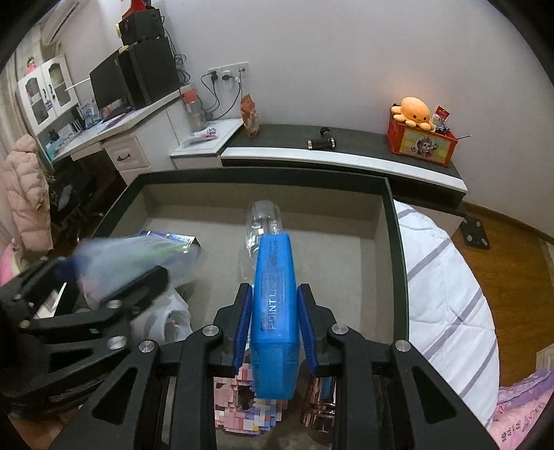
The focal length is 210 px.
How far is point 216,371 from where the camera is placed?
2.49 inches

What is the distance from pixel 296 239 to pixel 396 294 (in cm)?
10.8

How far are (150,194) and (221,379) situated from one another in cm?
22.6

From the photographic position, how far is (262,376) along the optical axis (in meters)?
0.085

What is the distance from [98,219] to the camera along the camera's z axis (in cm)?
146.7

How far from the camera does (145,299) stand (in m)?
0.097

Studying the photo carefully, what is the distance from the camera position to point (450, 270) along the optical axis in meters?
0.153

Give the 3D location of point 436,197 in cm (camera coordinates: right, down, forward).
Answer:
(72.5, -17.9, 72.9)

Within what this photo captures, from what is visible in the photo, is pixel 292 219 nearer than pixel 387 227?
No

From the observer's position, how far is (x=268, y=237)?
13.7 centimetres

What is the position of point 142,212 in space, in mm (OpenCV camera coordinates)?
(-166, -33, 236)

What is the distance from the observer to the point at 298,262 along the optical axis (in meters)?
0.184

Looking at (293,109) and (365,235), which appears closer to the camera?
(365,235)

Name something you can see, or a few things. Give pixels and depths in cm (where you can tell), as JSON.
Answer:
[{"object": "blue highlighter", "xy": [274, 312], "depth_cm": 10.0}, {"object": "glass bottle", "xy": [261, 222]}]

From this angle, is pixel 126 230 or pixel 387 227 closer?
pixel 387 227

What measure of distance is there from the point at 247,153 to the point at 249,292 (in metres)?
0.902

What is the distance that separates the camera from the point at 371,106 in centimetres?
84.6

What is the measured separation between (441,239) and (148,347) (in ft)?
0.847
